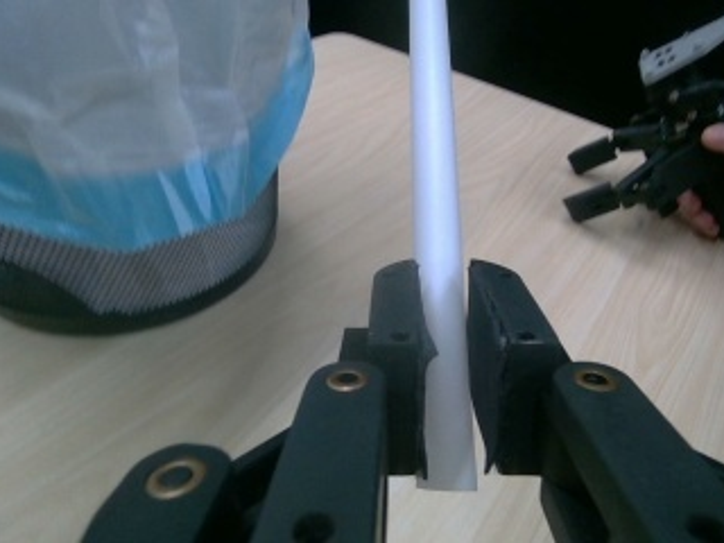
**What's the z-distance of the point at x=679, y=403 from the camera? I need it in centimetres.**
27.1

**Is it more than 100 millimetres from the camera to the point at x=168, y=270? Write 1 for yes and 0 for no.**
1

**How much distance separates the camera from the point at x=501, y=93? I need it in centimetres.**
59.0

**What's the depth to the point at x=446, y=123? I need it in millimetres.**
128

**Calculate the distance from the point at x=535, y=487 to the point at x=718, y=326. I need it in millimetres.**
195

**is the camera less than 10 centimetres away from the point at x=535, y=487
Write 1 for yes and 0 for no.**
0

